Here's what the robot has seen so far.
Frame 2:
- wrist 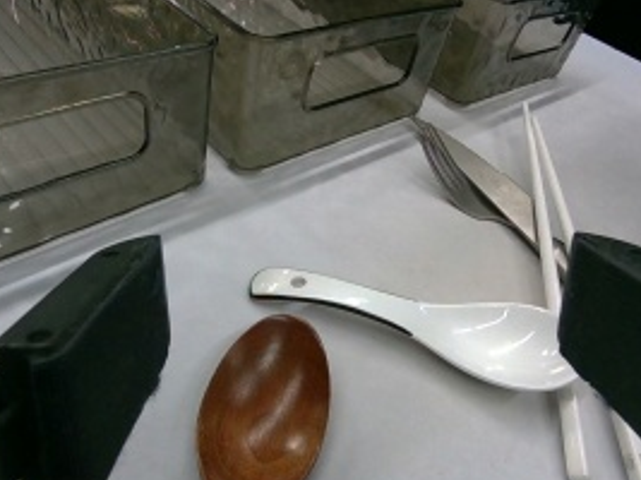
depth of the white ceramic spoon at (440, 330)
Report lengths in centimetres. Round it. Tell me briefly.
Roughly 21 cm from the viewpoint.
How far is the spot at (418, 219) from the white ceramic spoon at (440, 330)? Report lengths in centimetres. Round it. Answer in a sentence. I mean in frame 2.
It comes to 8 cm.
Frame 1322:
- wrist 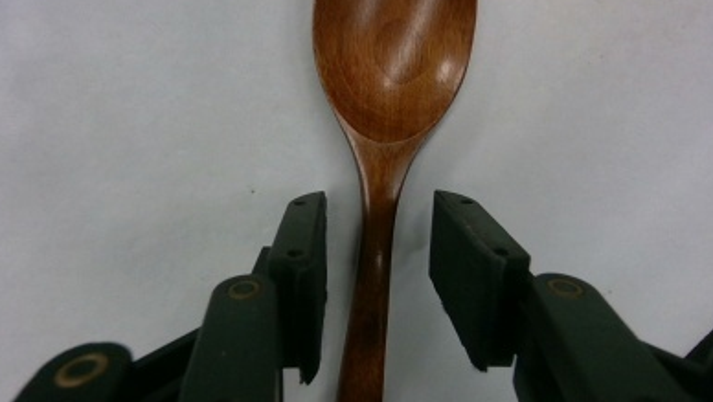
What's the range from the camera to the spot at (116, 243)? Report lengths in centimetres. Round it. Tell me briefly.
11 cm or so.
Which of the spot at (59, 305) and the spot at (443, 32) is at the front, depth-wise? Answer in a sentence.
It's the spot at (443, 32).
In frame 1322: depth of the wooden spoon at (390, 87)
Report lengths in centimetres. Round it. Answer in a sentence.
I'd estimate 9 cm.
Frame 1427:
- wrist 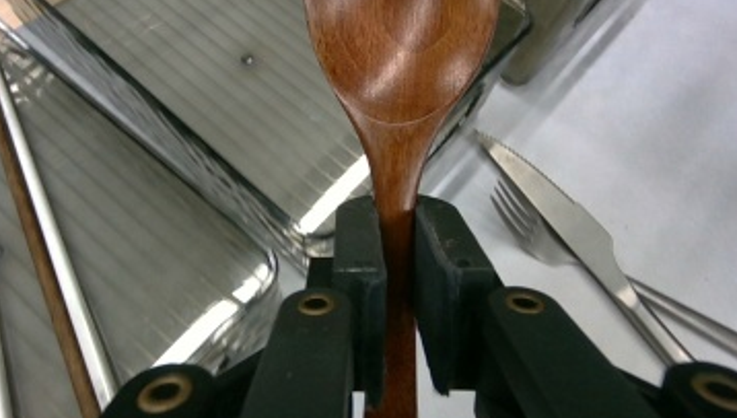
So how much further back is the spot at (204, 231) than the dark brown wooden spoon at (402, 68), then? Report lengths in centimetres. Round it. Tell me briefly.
15 cm, approximately.
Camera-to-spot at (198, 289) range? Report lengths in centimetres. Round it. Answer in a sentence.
It's roughly 22 cm from the lens.
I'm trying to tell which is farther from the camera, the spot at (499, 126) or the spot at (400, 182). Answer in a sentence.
That would be the spot at (499, 126).
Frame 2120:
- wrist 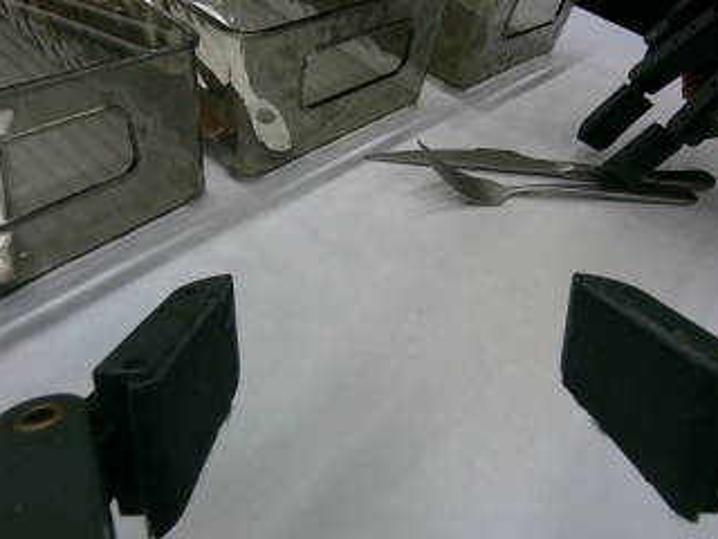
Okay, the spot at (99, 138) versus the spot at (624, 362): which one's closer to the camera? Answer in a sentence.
That would be the spot at (624, 362).
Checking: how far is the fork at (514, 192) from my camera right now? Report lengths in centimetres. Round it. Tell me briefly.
Close to 28 cm.
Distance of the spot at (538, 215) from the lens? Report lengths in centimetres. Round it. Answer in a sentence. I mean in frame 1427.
It's roughly 25 cm from the lens.
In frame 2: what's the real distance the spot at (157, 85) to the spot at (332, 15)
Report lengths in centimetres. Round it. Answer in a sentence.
It's about 24 cm.
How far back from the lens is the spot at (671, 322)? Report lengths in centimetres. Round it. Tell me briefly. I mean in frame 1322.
Depth: 13 cm.
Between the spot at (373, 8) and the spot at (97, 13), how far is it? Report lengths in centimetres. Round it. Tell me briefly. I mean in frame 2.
roughly 18 cm
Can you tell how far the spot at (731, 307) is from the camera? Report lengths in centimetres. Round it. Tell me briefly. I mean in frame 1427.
Roughly 25 cm from the viewpoint.
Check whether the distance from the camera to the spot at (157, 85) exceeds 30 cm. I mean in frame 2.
no
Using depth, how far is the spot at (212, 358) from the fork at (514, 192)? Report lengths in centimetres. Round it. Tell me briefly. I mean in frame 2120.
Roughly 23 cm.
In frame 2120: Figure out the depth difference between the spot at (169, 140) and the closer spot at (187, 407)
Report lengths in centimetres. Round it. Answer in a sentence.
The spot at (169, 140) is farther by 12 cm.
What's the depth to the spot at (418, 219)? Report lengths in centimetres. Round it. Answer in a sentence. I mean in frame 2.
The spot at (418, 219) sits about 27 cm away.
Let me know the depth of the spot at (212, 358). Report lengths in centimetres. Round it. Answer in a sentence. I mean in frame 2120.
That's 8 cm.
